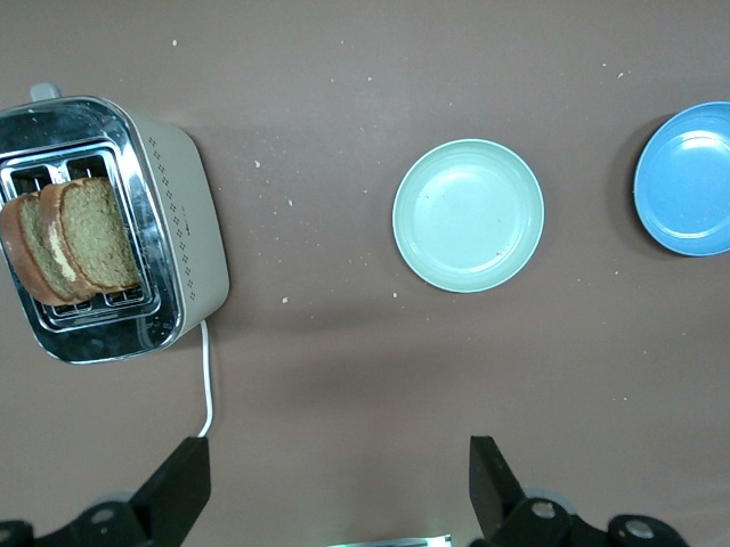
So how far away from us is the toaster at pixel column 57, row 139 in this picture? 39.3 centimeters
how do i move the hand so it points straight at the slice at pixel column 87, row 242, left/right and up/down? Left: 23.9 centimeters, then up: 7.4 centimeters
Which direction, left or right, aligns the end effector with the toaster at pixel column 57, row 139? Left
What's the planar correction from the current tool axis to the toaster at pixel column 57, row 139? Left: 26.9 centimeters, then up: 16.6 centimeters
